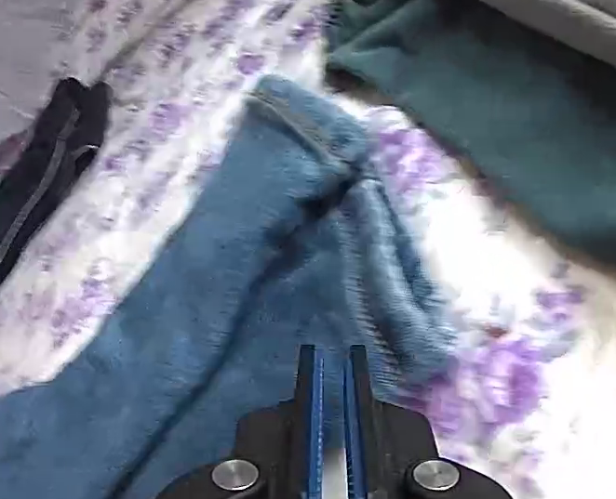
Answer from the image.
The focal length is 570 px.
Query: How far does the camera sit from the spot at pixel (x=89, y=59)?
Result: Estimated at 28.8 inches.
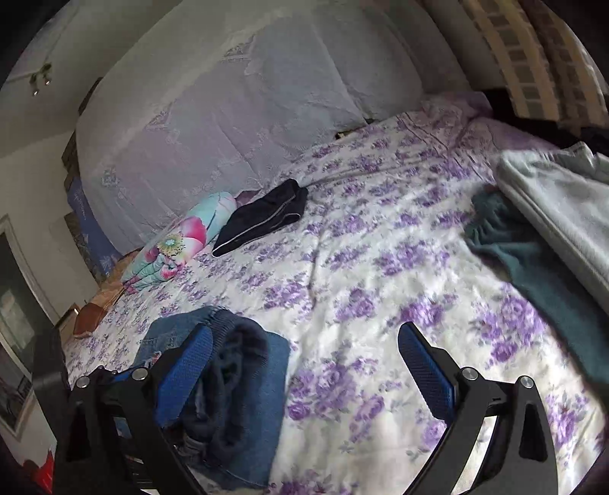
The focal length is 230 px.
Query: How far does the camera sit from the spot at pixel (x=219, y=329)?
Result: Estimated at 6.6 inches.
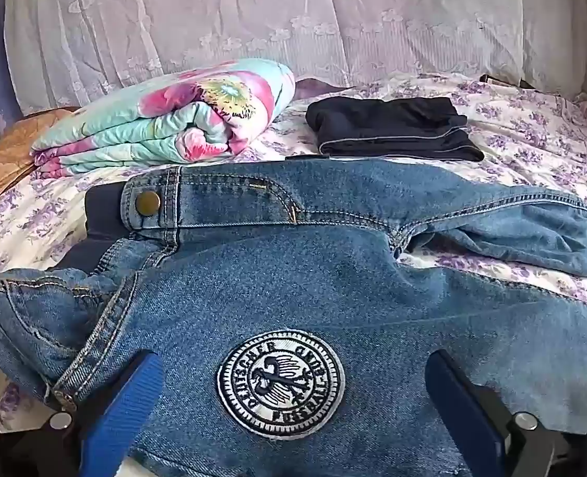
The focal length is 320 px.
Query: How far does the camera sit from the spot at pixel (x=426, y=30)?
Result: Estimated at 23.1 inches.
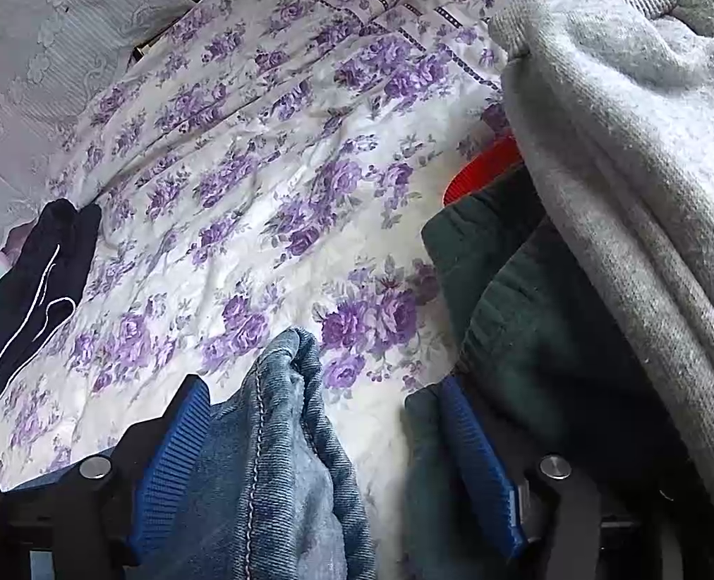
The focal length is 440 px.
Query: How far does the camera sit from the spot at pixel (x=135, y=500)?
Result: Estimated at 2.6 inches.
